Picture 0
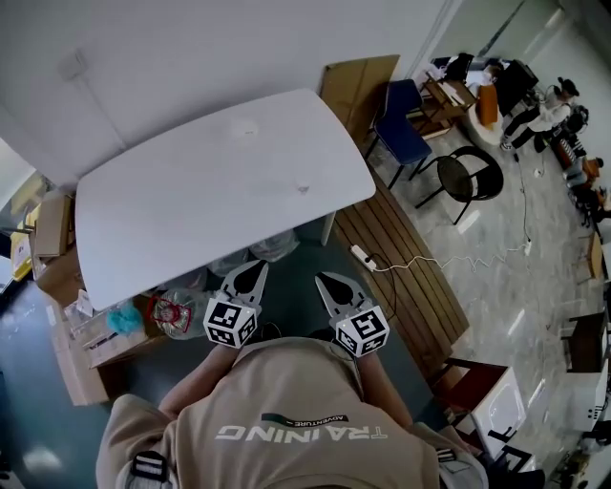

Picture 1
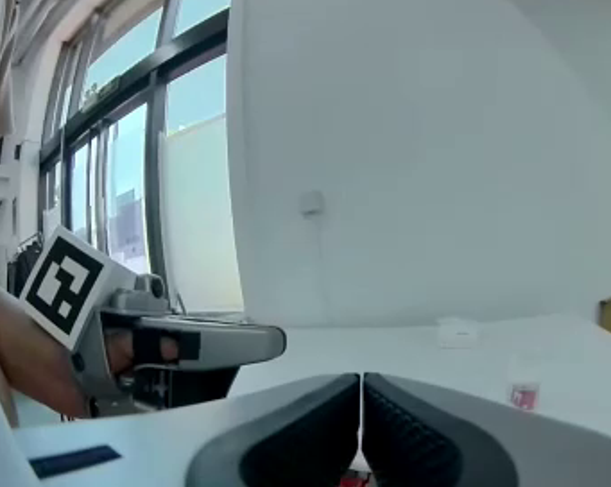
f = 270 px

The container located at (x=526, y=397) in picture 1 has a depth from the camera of 271 mm.
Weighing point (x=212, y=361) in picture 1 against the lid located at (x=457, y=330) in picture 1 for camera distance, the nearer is point (x=212, y=361) in picture 1.
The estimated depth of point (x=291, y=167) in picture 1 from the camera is 1093 mm.
